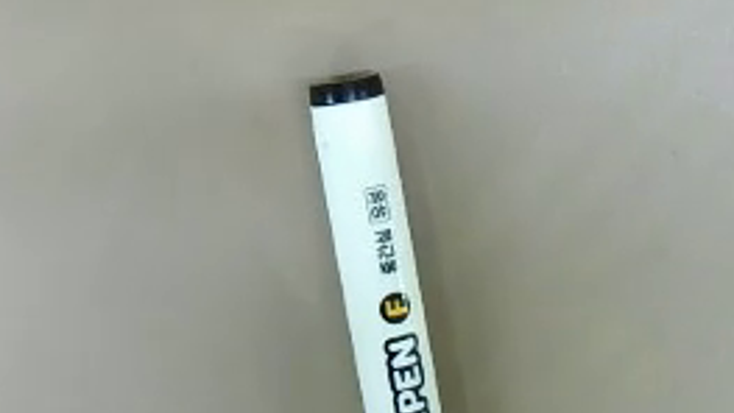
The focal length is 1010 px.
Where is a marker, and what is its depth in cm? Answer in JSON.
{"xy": [350, 110], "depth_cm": 12.6}
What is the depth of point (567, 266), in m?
0.139
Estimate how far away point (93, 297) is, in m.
0.143
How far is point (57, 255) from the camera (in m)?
0.141
